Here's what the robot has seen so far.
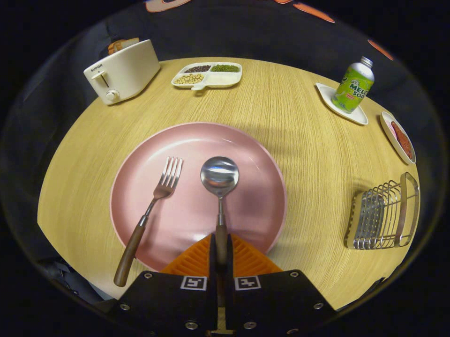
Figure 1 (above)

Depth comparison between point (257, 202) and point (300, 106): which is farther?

Point (300, 106)

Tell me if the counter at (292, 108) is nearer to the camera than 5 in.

Nope

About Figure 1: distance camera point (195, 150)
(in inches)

8.0 in

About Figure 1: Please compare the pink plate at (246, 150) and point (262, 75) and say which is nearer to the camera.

The pink plate at (246, 150)

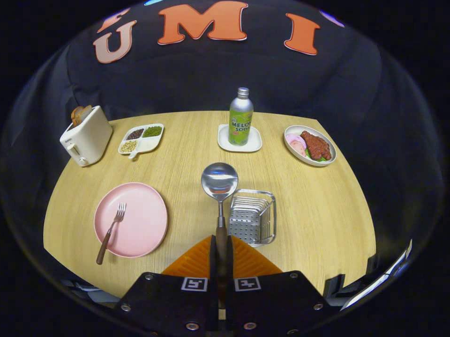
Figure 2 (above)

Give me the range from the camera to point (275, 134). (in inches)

19.5 in

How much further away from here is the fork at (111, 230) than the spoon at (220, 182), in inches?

2.5 in

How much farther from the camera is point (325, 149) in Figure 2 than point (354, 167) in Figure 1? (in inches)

8.4 in

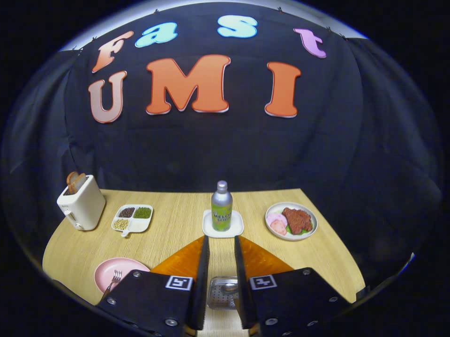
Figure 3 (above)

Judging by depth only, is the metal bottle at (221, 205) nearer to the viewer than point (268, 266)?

Nope

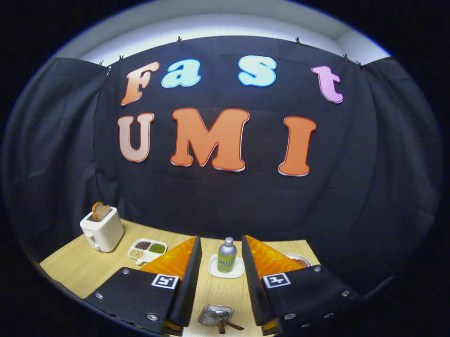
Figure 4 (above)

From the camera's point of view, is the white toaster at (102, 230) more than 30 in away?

Nope

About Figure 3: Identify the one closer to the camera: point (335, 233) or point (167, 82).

Point (335, 233)

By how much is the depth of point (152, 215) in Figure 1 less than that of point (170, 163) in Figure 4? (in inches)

23.1 in

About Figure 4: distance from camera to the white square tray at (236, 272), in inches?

16.9 in

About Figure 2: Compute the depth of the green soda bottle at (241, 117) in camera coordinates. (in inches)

14.0 in

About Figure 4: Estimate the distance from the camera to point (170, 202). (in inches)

31.6 in

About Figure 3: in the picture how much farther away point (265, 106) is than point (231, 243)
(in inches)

6.6 in

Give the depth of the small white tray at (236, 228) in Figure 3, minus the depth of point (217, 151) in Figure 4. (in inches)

-9.3 in

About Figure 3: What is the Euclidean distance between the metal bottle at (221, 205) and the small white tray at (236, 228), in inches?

5.5 in

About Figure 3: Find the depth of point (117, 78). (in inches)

18.7 in

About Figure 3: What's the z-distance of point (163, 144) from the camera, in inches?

26.3 in

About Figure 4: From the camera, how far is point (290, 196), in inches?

26.5 in

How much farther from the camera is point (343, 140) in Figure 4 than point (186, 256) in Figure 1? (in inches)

18.8 in

